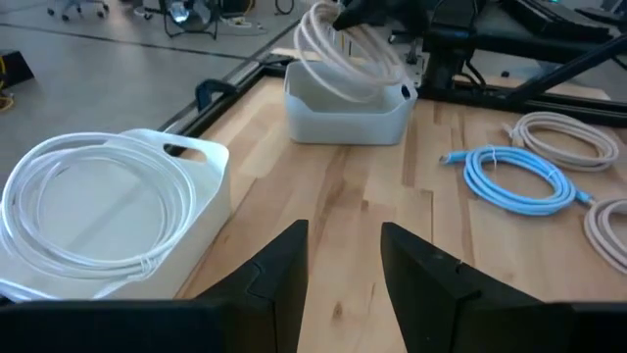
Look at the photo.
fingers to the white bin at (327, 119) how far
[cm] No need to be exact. 37
